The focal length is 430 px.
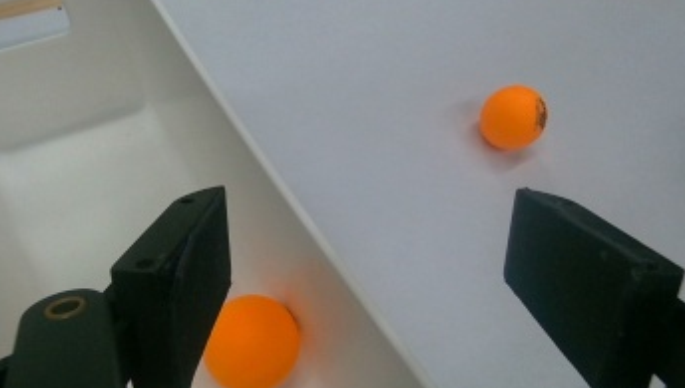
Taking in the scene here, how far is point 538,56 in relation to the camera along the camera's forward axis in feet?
1.160

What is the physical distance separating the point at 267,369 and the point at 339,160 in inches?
5.32

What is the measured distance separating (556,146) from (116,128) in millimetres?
285

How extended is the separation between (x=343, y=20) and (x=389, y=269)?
0.200 meters

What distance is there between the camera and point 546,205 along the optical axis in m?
0.092

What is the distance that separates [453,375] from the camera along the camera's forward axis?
213mm

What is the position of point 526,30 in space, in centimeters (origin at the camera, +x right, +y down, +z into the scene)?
(15.2, -13.5, 36.8)

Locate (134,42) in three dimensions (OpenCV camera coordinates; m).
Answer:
(-0.106, -0.077, 0.218)

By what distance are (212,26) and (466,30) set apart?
197mm

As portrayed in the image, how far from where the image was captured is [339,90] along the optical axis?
0.295 meters

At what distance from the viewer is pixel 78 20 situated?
203 millimetres

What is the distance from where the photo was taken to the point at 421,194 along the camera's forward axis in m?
0.265

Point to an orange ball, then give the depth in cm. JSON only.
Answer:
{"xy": [251, 343], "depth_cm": 16.9}

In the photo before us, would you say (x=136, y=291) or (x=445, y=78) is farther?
(x=445, y=78)

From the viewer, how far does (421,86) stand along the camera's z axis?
12.27 inches

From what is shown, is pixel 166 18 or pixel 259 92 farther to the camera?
pixel 259 92

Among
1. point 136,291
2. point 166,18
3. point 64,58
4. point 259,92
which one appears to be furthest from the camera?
point 259,92

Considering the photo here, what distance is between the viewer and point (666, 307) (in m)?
0.070
